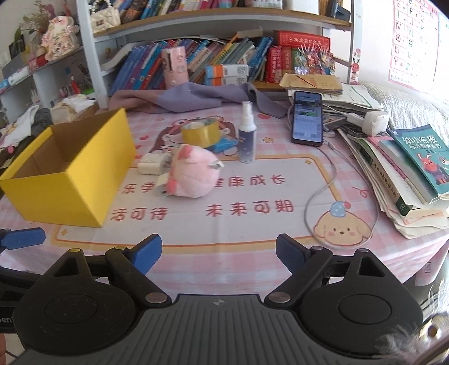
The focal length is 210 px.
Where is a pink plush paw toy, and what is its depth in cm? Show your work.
Pixel: (192, 174)
Edges: (188, 197), (201, 147)
Size in pixels = √((201 − 188)² + (197 − 147)²) = 52 px
True size ≈ 7.7 cm
Depth = focal length × true size / size in pixels = 210 × 7.7 / 52 = 31.1 cm
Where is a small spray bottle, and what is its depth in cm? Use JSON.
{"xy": [247, 134], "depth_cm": 35.5}
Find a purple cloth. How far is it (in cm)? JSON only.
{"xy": [196, 95], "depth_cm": 60.1}
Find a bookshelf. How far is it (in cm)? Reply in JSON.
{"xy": [224, 56], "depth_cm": 63.9}
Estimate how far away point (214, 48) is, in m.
0.63
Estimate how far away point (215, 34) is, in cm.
69.7
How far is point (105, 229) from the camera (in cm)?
29.5
